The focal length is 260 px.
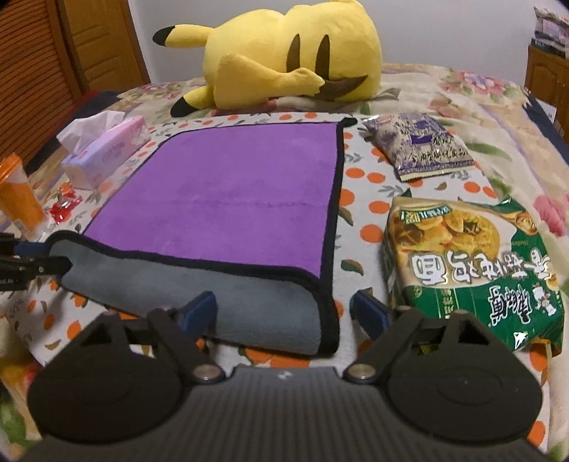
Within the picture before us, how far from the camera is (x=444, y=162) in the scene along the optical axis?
259 millimetres

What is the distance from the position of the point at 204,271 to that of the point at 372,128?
261 mm

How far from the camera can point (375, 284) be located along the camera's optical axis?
175 millimetres

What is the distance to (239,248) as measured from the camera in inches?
8.44

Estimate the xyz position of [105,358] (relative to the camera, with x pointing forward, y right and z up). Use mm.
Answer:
(52, -48, -33)

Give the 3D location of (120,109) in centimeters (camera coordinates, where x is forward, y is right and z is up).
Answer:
(64.9, -52.5, 39.1)

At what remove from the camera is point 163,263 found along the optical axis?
20.2cm

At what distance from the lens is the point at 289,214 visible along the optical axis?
0.235 metres

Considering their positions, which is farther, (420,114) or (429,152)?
(420,114)

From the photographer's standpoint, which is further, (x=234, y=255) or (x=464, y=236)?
(x=234, y=255)

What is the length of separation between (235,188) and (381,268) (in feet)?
0.550

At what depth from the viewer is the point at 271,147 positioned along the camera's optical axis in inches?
12.78

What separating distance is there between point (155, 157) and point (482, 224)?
41.8 cm

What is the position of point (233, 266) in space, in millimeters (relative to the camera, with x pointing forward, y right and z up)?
(188, -38, -24)

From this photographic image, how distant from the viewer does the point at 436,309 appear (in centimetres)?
12.0

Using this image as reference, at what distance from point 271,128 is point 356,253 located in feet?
0.832

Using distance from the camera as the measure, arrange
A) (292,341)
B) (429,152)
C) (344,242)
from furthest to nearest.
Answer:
1. (429,152)
2. (344,242)
3. (292,341)

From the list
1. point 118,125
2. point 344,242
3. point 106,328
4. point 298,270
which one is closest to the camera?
point 106,328

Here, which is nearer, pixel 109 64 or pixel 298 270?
pixel 298 270

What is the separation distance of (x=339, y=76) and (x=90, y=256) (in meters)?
0.468

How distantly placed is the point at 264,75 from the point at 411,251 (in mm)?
388

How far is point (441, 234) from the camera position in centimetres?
15.0

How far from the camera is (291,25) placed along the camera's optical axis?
1.294 ft
